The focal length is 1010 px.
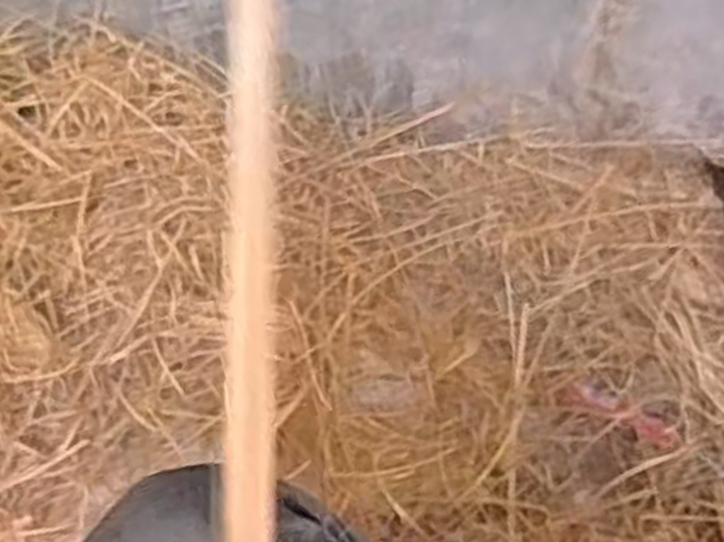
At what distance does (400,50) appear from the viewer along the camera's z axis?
42.28 inches

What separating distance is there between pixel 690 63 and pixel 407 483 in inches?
20.49

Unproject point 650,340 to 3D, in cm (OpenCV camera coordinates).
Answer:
(27.7, 7.0, 98.0)

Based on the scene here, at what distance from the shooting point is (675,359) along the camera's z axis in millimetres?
971

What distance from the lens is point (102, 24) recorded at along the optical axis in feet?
3.44

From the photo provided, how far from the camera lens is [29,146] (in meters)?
1.04

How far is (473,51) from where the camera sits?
3.455 ft

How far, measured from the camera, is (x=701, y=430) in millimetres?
929

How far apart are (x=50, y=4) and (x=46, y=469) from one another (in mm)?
469

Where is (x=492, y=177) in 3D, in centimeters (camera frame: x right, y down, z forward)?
(13.8, -9.7, 109.8)

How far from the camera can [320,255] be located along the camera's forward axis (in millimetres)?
1053

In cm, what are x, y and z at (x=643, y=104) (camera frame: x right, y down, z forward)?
(29.9, -17.4, 110.7)

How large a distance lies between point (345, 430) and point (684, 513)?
0.31 m

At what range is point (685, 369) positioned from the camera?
3.167 ft

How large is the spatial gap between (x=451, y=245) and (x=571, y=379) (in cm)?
18.3

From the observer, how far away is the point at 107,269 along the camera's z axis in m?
1.04

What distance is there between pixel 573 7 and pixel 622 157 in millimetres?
199
